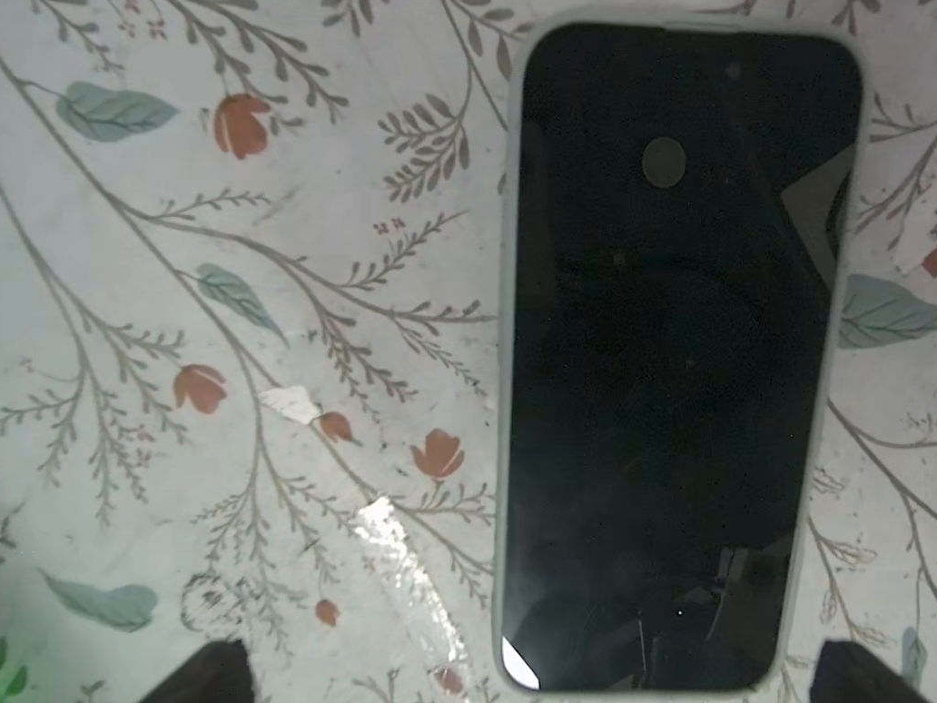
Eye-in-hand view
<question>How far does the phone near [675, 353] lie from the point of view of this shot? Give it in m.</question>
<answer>0.144 m</answer>
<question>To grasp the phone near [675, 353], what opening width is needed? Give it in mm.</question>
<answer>76 mm</answer>
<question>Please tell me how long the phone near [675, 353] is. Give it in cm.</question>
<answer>15.4 cm</answer>
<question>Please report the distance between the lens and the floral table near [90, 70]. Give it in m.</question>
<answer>0.126 m</answer>
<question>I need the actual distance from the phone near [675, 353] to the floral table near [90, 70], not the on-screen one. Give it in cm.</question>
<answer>13.7 cm</answer>
